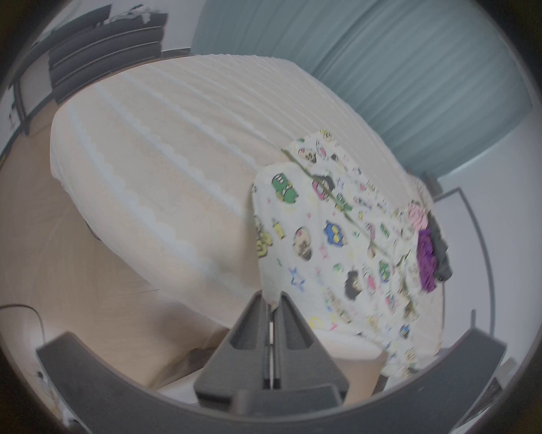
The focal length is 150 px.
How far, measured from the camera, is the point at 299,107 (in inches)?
15.81

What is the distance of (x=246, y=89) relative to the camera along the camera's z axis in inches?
12.22

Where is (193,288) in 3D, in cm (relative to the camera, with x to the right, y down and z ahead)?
(-7.7, 7.2, 12.7)

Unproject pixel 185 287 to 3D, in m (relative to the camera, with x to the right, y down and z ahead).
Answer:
(-0.085, 0.070, 0.125)

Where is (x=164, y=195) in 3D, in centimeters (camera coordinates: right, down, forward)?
(-11.9, -2.4, 14.2)

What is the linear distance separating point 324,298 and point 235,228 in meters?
0.148

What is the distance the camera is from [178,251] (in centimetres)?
13.1

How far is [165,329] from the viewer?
358 millimetres

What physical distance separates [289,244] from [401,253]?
411 mm

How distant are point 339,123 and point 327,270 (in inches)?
24.14

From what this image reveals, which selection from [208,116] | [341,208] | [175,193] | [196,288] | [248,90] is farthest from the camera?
[248,90]

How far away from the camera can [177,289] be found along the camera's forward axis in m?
0.122

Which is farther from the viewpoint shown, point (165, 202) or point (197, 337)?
point (197, 337)

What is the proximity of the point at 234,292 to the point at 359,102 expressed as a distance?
1674 mm

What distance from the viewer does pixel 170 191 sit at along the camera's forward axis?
0.481ft

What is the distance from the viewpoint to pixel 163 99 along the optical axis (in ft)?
0.612

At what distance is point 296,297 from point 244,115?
1.061 feet

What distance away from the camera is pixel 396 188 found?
0.582 m

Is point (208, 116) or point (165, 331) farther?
point (165, 331)

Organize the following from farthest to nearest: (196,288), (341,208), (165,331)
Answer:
(165,331) > (341,208) > (196,288)

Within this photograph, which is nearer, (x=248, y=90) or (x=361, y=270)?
(x=361, y=270)

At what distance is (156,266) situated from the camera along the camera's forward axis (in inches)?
4.70

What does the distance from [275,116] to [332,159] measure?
17.3 cm
